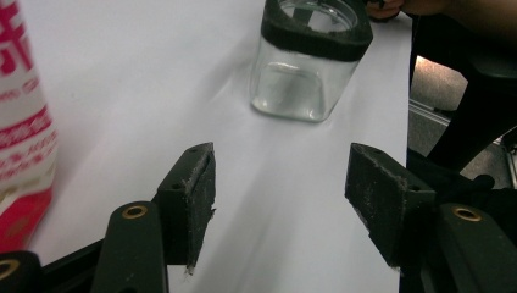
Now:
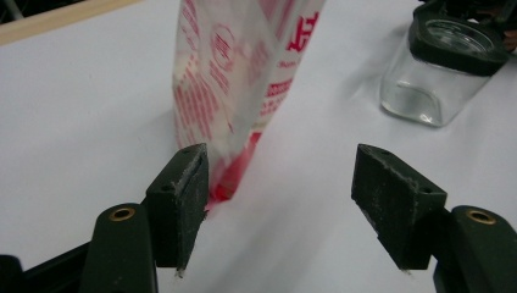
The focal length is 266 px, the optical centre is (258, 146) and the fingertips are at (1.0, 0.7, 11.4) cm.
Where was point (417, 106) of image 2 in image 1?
[296, 98]
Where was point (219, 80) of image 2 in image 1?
out of view
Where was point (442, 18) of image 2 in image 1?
out of view
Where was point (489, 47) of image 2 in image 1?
[355, 21]
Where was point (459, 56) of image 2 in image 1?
[317, 40]
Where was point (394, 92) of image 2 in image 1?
[267, 83]
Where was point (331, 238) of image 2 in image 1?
out of view
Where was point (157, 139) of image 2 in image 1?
out of view
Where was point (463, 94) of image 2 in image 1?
[336, 83]
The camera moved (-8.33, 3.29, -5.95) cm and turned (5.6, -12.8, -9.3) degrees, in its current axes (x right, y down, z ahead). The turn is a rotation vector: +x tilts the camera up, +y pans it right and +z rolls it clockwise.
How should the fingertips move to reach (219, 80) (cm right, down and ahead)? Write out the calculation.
Match in image 1: out of view, so can't triangulate
Depth by eye ≈ 14.0 cm
Right of the camera = (x − centre x) × depth ÷ focal length = (219 − 258) × 14.0 ÷ 266 = -2.1 cm
Down from the camera = (y − centre y) × depth ÷ focal length = (80 − 146) × 14.0 ÷ 266 = -3.5 cm
Offset = (right, down, depth) − fingertips = (-2.1, -3.5, 14.0) − (1.0, 0.7, 11.4) = (-3.1, -4.2, 2.6) cm
Between the fingers? no
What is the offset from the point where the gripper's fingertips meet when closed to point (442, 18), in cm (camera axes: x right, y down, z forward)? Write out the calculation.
Match in image 1: out of view, so can't triangulate
Depth by eye ≈ 25.1 cm
Right of the camera ≈ 17.5 cm
Down from the camera ≈ -12.2 cm
Offset = (right, down, depth) − fingertips = (17.5, -12.2, 25.1) − (1.0, 0.7, 11.4) = (16.5, -12.9, 13.7) cm
Between the fingers? no
